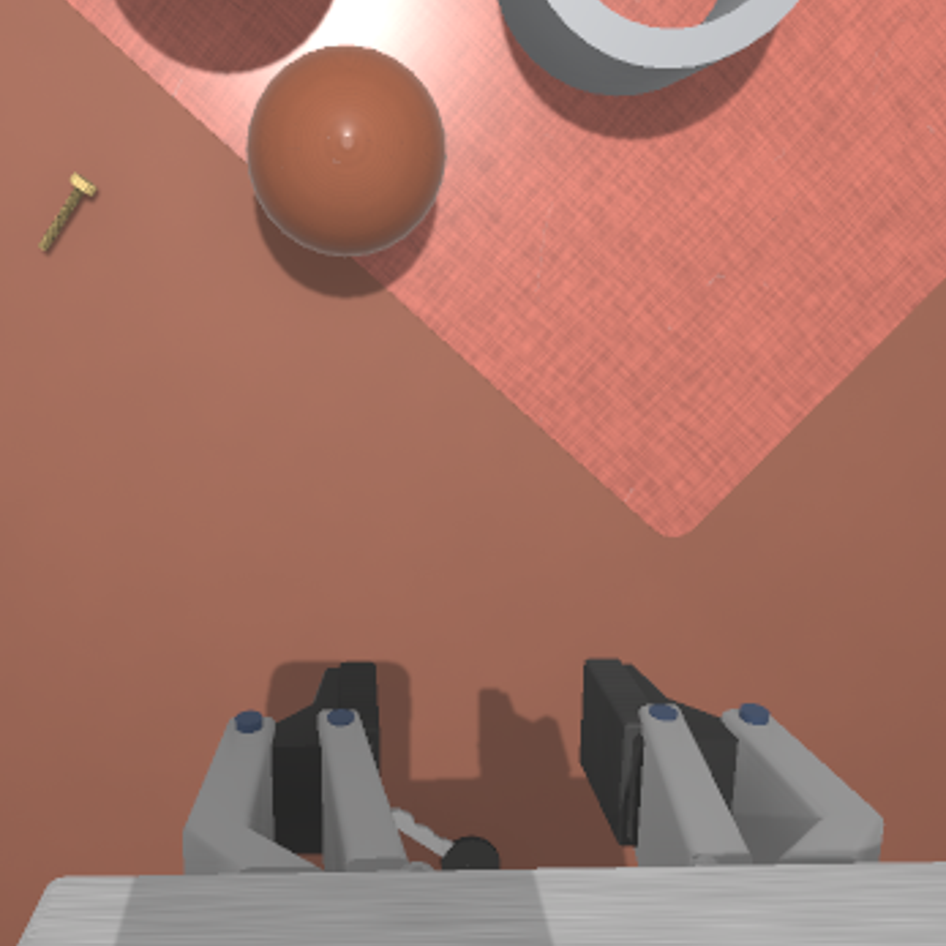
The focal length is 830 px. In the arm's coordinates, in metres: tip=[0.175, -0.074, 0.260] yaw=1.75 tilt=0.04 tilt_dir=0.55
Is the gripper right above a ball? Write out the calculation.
Ball: pixel (347, 151)
Where the gripper would land: (405, 470)
Error right in the image ≈ -0.023 m
Error up in the image ≈ 0.117 m
Image right, in the arm's axes = (cos(yaw), sin(yaw)) = (cos(1.75), sin(1.75)) = (-0.178, 0.984)
Image up, in the arm's axes = (-sin(yaw), cos(yaw)) = (-0.984, -0.178)
Move = error right × image right + error up × image up = -0.023 × (-0.178, 0.984) + 0.117 × (-0.984, -0.178) = (-0.111, -0.043) m
Goal = tip + move = (0.175, -0.074) + (-0.111, -0.043) = (0.064, -0.117) m
Distance to move = √((-0.111)² + (-0.043)²) = 0.119 m
Lined up (within 0.02 m)? 0.119 ≥ 0.02, so no
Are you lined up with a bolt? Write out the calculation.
Bolt: pixel (66, 208)
Where the gripper would land: (405, 470)
Error right in the image ≈ -0.126 m
Error up in the image ≈ 0.104 m
Image right, in the arm's axes = (cos(yaw), sin(yaw)) = (cos(1.75), sin(1.75)) = (-0.178, 0.984)
Image up, in the arm's axes = (-sin(yaw), cos(yaw)) = (-0.984, -0.178)
Move = error right × image right + error up × image up = -0.126 × (-0.178, 0.984) + 0.104 × (-0.984, -0.178) = (-0.080, -0.142) m
Goal = tip + move = (0.175, -0.074) + (-0.080, -0.142) = (0.095, -0.216) m
Distance to move = √((-0.080)² + (-0.142)²) = 0.163 m
Lined up (within 0.02 m)? 0.163 ≥ 0.02, so no
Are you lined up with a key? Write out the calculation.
Key: pixel (451, 849)
Where the gripper would land: (405, 470)
Error right in the image ≈ 0.021 m
Error up in the image ≈ -0.180 m
Image right, in the arm's axes = (cos(yaw), sin(yaw)) = (cos(1.75), sin(1.75)) = (-0.178, 0.984)
Image up, in the arm's axes = (-sin(yaw), cos(yaw)) = (-0.984, -0.178)
Move = error right × image right + error up × image up = 0.021 × (-0.178, 0.984) + (-0.180) × (-0.984, -0.178) = (0.173, 0.053) m
Goal = tip + move = (0.175, -0.074) + (0.173, 0.053) = (0.348, -0.021) m
Distance to move = √(0.173² + 0.053²) = 0.181 m
Lined up (within 0.02 m)? 0.181 ≥ 0.02, so no
